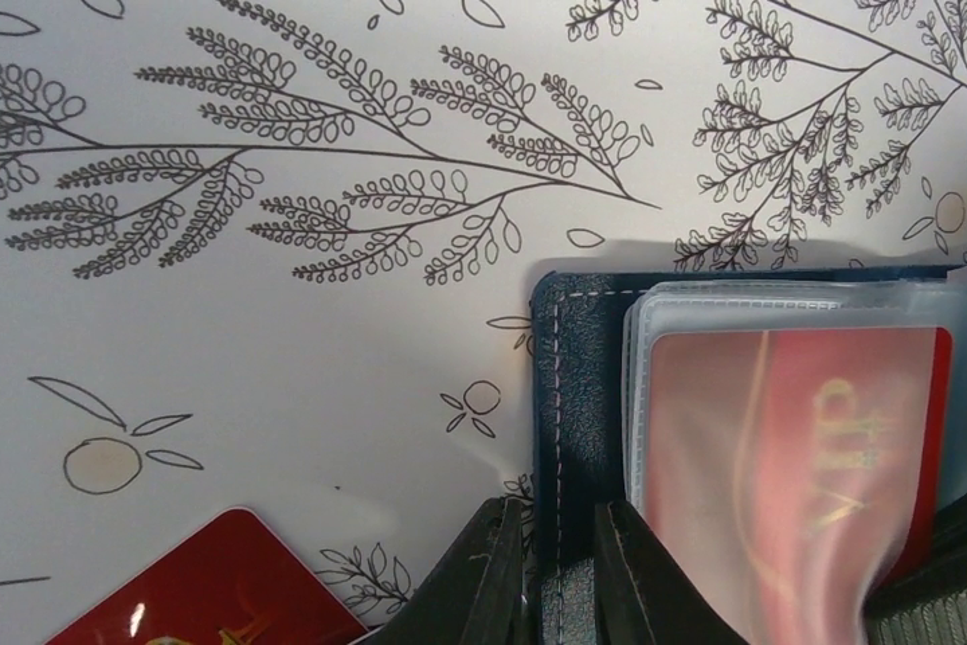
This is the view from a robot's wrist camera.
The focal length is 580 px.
Question: If you faced the camera, which of your ears, right or left, would be farther from the red VIP card at (227, 591)?
Answer: left

Question: To get farther from the red VIP card at (227, 591), which way should the gripper slide sideways in the camera's view, left or right?
Answer: right

